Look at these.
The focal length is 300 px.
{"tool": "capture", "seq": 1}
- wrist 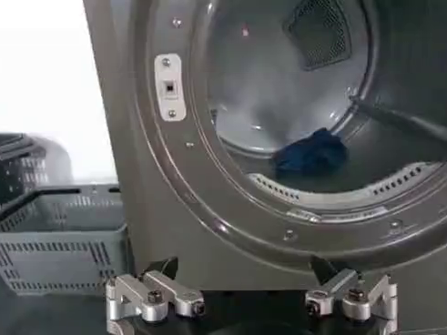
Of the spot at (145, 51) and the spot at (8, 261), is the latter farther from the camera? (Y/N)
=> Y
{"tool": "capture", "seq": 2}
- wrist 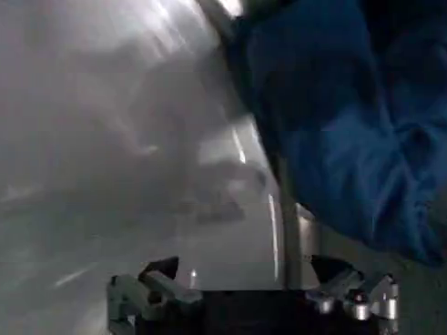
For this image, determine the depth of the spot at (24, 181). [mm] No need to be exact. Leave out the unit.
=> 174
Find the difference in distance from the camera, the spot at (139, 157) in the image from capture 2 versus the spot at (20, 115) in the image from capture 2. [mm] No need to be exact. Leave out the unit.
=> 40
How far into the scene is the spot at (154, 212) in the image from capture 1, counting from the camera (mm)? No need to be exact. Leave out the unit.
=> 39
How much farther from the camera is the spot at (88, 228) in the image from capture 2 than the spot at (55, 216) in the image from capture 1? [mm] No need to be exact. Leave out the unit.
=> 96
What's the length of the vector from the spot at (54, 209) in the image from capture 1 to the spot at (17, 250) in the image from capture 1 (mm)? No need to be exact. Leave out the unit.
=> 25
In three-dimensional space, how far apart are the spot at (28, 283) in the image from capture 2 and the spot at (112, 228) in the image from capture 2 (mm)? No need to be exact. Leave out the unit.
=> 57
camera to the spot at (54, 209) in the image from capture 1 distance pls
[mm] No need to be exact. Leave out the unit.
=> 101
